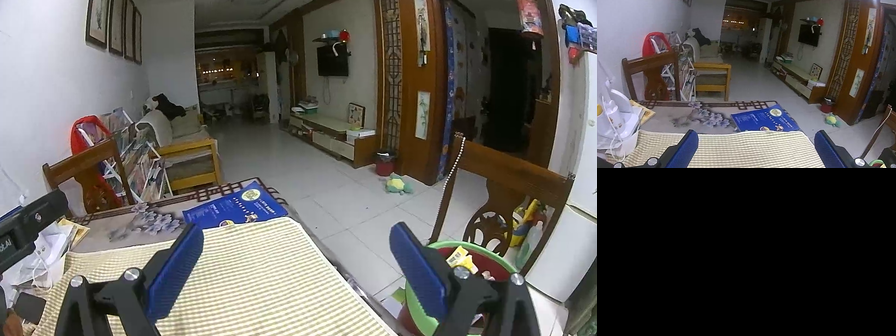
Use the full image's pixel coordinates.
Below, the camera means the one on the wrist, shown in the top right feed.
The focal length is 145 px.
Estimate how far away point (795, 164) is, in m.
0.415
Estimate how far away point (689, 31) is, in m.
2.685
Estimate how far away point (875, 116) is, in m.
2.510
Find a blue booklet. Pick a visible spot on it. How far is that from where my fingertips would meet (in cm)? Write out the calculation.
Where the fingertips would meet: at (756, 129), depth ≈ 13.1 cm
Blue booklet: at (766, 119), depth ≈ 62.8 cm
Ahead = object depth − fingertip depth = 62.8 − 13.1 = 49.7 cm
Right of the fingertips ≈ 4.3 cm
Down from the fingertips ≈ 8.7 cm
Total distance = √(ahead² + right² + down²) = √(49.7² + 4.3² + 8.7²) = 50.6 cm
